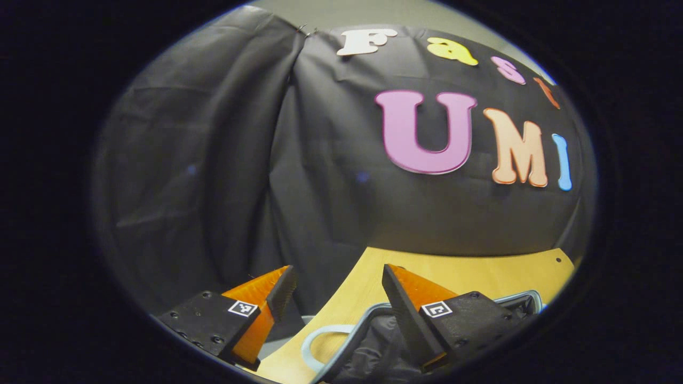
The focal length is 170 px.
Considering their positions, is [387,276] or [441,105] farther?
[441,105]

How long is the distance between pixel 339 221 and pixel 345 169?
0.714ft

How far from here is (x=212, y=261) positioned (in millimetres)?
433

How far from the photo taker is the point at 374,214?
1.880 feet

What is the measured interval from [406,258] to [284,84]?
89.2cm

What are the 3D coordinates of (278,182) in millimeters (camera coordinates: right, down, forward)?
(-232, -58, 609)

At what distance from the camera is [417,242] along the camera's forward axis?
21.31 inches

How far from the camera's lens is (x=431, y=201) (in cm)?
48.4

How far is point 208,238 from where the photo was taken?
1.391 feet

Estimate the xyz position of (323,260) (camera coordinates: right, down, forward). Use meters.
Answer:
(-0.074, 0.310, 0.677)

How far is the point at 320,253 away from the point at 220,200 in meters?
0.455

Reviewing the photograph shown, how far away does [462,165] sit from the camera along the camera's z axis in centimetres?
41.2

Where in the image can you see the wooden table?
(481, 277)

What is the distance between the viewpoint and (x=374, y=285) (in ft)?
1.334

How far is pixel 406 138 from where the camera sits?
0.462 metres

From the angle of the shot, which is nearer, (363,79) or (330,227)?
(363,79)

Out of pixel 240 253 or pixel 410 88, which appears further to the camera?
pixel 240 253

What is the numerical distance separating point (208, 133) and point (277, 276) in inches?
20.84
